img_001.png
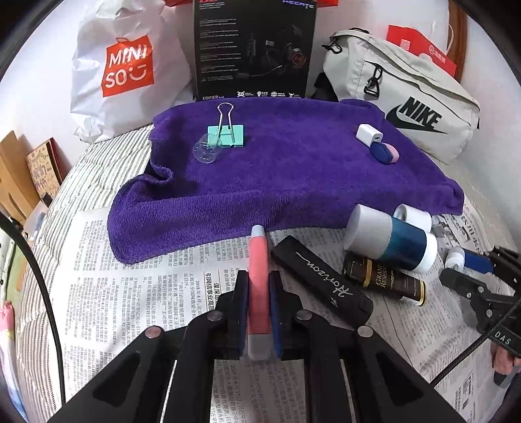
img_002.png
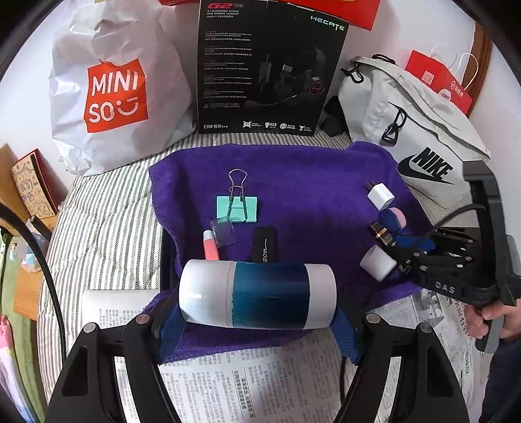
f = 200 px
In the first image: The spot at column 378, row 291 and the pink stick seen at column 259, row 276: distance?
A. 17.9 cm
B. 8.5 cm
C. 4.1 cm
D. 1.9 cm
B. 8.5 cm

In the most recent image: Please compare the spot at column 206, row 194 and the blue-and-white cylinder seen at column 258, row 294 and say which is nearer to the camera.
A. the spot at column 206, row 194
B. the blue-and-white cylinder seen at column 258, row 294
B. the blue-and-white cylinder seen at column 258, row 294

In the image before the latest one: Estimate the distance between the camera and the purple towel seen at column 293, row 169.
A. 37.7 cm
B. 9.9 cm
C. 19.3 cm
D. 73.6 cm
C. 19.3 cm

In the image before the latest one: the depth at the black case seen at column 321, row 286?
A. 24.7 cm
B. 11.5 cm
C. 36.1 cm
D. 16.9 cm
B. 11.5 cm

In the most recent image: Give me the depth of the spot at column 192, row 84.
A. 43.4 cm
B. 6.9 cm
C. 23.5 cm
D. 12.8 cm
C. 23.5 cm

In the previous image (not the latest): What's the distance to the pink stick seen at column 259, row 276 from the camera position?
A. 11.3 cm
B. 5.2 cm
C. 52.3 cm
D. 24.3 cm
A. 11.3 cm

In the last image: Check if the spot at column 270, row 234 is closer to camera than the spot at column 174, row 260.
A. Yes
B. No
B. No

